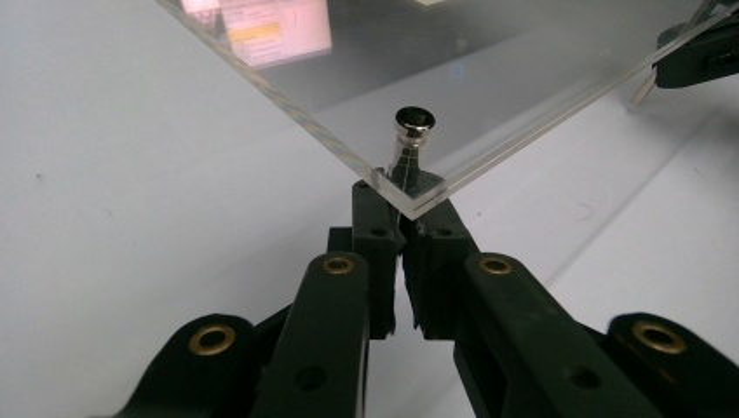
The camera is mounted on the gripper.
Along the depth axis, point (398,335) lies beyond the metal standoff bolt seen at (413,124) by 3.5 cm.
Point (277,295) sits 12.4 cm from the camera.
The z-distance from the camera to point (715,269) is 17.5 cm.
